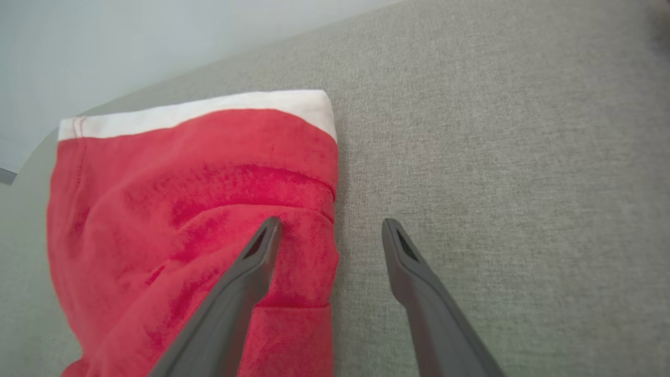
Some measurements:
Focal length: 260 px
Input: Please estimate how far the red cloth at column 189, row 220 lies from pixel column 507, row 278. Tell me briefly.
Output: About 13.9 cm apart.
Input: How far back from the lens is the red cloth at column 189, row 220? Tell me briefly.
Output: Somewhere near 11.9 cm.
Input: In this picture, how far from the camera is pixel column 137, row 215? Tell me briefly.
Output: 12.0 cm or so.
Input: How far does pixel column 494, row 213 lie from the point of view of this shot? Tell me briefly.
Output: Its depth is about 11.1 cm.
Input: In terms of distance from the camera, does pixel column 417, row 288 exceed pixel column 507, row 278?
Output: no
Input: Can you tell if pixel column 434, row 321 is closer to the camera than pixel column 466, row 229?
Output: yes
